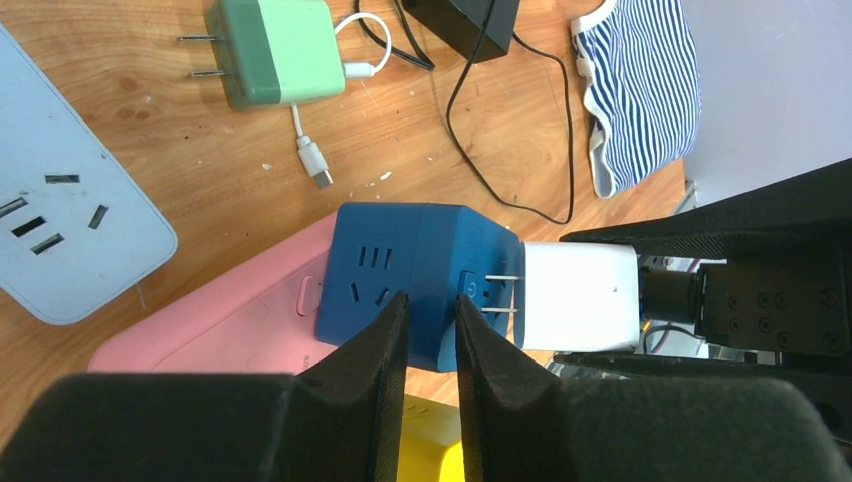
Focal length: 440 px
Query: What's the range from the camera to the plug near (279, 67) (m)?
Result: 0.170 m
Query: If I wanted my jaws lined up with the plug near (279, 67), how far would I slide sideways (m)?
Result: left: 0.061 m
Query: Does the pink adapter lie closer than 0.046 m to the tips of the claw?
Result: no
